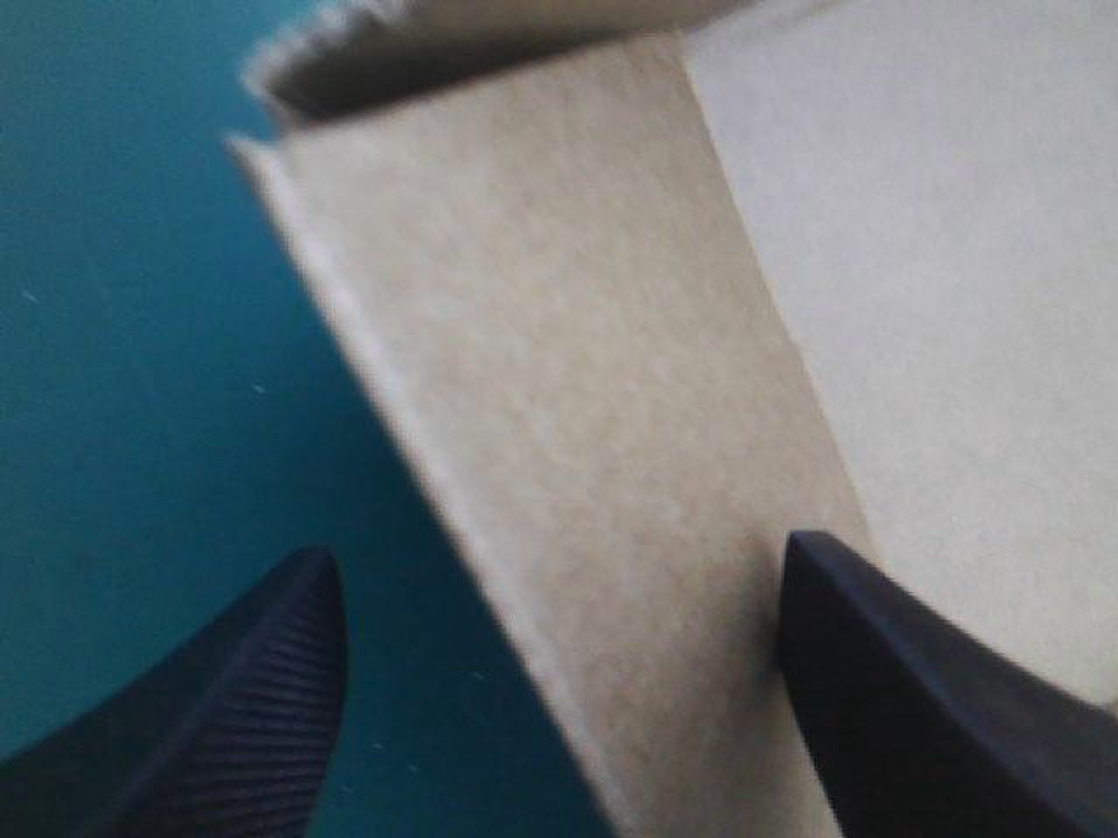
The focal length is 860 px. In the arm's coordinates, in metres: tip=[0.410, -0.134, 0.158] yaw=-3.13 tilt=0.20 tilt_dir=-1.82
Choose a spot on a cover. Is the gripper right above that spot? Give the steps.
Cover: pixel (559, 332)
Going straight down, the gripper lands at: (563, 603)
Offset right in the picture ≈ -0.001 m
Offset up in the picture ≈ 0.040 m
Picture right, in the arm's axes = (cos(yaw), sin(yaw)) = (cos(-3.13), sin(-3.13)) = (-1.000, -0.012)
Picture up, in the arm's axes = (-sin(yaw), cos(yaw)) = (0.012, -1.000)
Move = offset right * picture right + offset up * picture up = -0.001 * (-1.000, -0.012) + 0.040 * (0.012, -1.000) = (0.001, -0.040) m
Target = tip + move = (0.410, -0.134) + (0.001, -0.040) = (0.411, -0.174) m
Distance to move = sqrt(0.001^2 + (-0.040)^2) = 0.040 m
Lined up (within 0.02 m)? 0.040 >= 0.02, so no
